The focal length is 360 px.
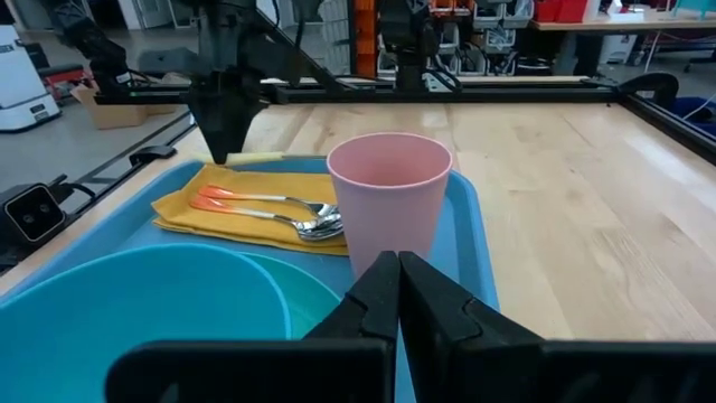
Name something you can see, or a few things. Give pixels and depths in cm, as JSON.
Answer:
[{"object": "cup", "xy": [389, 196], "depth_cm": 21.0}]

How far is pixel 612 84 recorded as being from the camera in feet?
2.005

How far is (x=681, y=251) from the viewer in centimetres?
30.2

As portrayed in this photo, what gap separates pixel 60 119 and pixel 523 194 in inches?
147.54

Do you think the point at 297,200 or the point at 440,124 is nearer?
the point at 297,200

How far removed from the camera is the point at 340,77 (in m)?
0.793

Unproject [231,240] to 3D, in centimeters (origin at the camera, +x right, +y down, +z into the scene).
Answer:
(-11.9, 3.4, 33.4)

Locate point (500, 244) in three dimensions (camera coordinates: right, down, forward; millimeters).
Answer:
(124, 36, 317)

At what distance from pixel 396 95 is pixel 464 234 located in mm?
387

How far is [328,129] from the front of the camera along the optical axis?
0.550 metres

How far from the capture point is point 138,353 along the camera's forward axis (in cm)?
3.4

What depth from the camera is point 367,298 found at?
0.240 ft

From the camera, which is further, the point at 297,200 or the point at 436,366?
the point at 297,200

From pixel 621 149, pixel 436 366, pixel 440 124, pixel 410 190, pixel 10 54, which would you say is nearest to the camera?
pixel 436 366

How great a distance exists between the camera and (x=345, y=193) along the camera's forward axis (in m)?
0.223

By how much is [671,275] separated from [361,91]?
0.504m

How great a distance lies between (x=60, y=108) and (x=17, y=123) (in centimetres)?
50.5

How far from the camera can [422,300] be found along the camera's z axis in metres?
0.073
